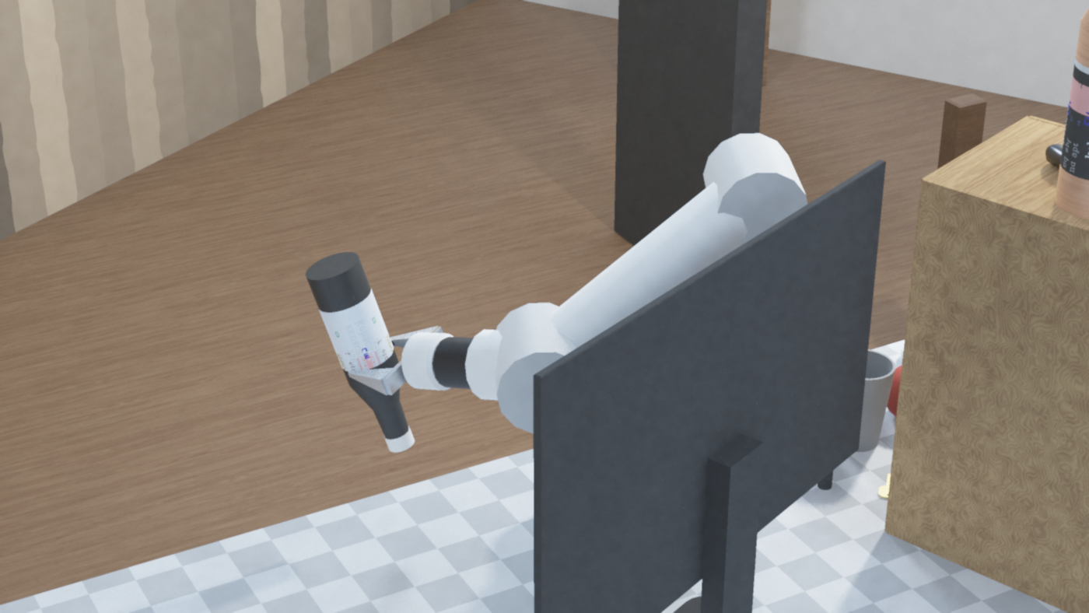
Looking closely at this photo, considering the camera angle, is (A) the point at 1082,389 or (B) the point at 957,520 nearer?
(A) the point at 1082,389

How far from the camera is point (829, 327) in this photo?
5.940 feet

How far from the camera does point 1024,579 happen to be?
1.96 m

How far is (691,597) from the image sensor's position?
1.96 meters

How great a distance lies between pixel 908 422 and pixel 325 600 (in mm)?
656

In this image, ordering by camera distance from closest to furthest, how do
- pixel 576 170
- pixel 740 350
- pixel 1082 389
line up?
pixel 740 350
pixel 1082 389
pixel 576 170

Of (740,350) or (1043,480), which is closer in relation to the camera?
(740,350)

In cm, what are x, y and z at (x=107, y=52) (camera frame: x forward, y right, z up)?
(461.0, -109.7, 63.8)

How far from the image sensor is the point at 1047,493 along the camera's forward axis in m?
1.90

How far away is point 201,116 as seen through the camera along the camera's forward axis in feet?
16.36

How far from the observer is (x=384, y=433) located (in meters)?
2.04

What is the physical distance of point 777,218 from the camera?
189.6 centimetres

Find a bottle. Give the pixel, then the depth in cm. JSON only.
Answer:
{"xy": [358, 337], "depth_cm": 195.8}

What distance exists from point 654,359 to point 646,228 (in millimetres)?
2799

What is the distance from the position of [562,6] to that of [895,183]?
1632 millimetres

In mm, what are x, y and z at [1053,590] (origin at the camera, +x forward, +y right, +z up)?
(1939, 538, -300)

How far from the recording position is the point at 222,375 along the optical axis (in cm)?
387.3

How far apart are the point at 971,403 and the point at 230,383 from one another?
2.21m
